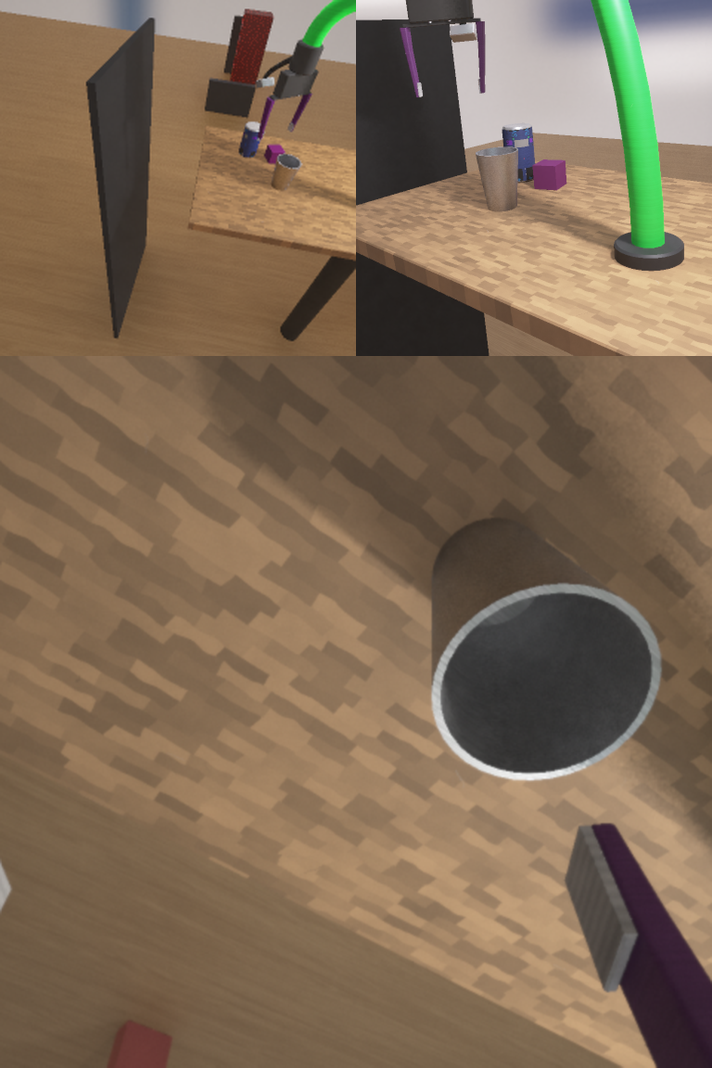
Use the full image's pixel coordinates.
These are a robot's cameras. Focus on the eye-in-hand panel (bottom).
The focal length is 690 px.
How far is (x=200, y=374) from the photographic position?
0.277 m

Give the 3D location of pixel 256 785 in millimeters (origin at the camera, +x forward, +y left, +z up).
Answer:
(390, 56, -42)

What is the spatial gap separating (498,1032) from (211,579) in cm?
210.2

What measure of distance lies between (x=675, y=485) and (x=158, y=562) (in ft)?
0.768

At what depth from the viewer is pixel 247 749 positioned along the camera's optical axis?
14.83 inches

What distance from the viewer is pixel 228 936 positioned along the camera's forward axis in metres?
1.831

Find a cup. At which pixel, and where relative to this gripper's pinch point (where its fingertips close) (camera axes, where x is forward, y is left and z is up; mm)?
(533, 656), offset (173, -91, 53)

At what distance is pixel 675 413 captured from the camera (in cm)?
28.8

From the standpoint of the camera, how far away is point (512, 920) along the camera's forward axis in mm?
455

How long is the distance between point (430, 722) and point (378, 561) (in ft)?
0.311

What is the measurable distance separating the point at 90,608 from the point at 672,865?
0.369m

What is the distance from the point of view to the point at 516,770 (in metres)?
0.256

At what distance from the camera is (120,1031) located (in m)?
2.016

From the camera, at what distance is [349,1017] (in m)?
2.030

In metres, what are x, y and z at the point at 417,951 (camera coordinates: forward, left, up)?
(0.470, -0.042, -0.163)
